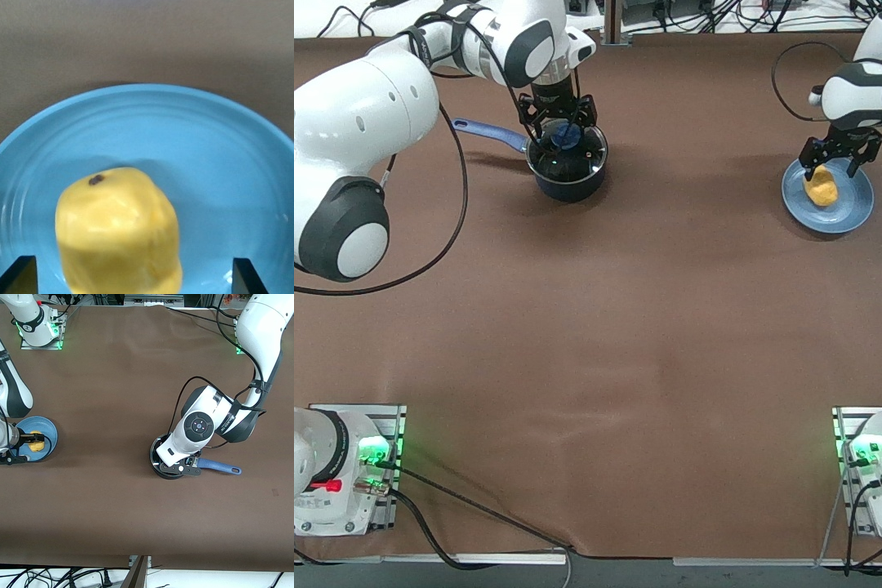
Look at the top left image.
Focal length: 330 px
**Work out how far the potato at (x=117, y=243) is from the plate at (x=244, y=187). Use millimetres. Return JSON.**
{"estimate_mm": 76}

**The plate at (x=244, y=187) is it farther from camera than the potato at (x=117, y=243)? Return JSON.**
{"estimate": true}

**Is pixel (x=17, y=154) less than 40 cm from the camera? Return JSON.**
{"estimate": true}

